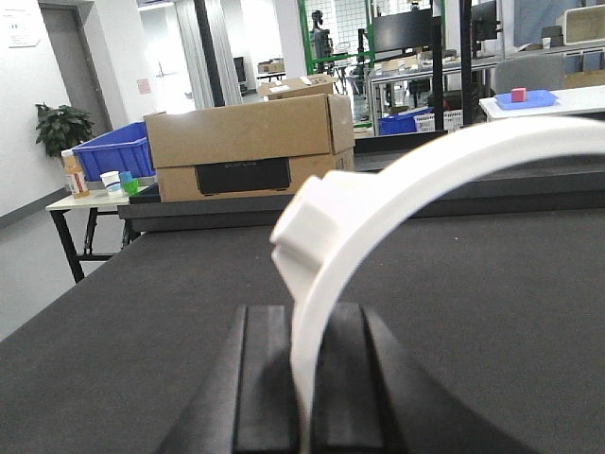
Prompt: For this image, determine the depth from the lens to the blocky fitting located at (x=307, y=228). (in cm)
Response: 9 centimetres.

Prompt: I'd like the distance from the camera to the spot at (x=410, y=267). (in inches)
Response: 32 inches.

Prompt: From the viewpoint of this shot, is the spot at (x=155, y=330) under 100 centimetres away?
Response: Yes.

